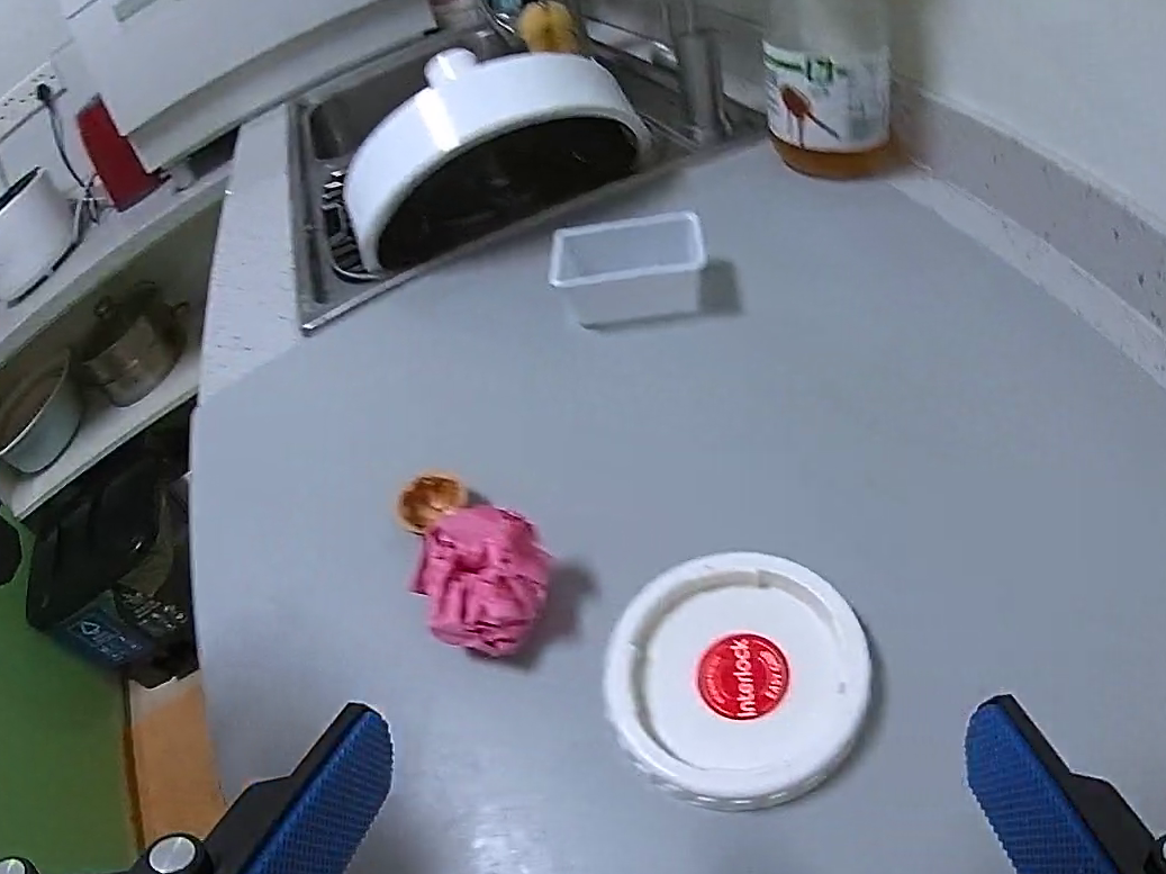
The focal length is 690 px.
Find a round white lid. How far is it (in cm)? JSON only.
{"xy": [739, 672], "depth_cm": 24.4}
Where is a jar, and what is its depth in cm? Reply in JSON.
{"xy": [826, 47], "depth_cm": 35.4}
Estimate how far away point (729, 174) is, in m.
0.457
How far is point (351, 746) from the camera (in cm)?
9.5
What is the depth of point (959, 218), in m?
0.399
